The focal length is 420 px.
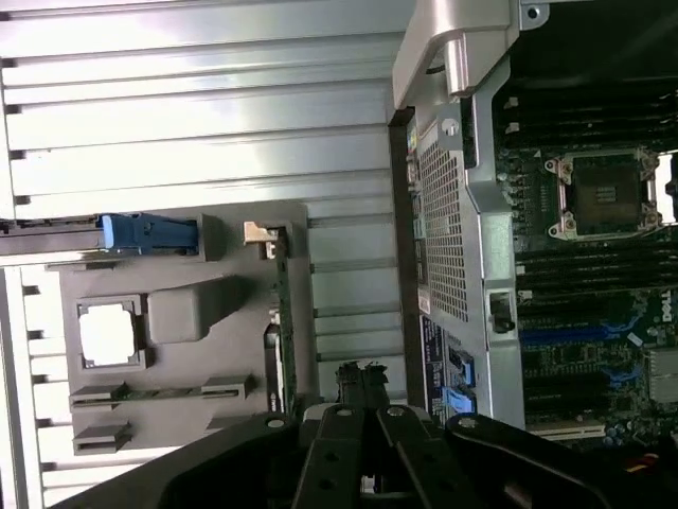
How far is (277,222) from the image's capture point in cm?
36.4

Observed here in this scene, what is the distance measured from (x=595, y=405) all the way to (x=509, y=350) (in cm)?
22.4

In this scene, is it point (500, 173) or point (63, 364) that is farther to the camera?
point (63, 364)

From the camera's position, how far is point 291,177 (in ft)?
1.21

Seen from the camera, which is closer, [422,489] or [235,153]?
[422,489]

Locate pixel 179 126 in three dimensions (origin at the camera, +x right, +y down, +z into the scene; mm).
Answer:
(-140, -118, 367)

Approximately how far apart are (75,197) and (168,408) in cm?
20.6

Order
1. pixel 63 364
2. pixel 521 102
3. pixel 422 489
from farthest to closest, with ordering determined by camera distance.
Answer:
pixel 63 364 → pixel 521 102 → pixel 422 489

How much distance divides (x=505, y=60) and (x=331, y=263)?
8.29 inches

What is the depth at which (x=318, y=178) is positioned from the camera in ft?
1.21

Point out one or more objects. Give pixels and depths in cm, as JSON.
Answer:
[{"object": "gpu", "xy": [282, 319], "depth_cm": 29.2}]

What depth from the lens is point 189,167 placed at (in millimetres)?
369

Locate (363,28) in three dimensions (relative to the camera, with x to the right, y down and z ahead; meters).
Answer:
(0.023, -0.203, 0.364)

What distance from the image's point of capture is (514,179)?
352 millimetres

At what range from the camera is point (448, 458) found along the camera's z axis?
8.3 centimetres

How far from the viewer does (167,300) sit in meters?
0.22

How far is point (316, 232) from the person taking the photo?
0.37 meters
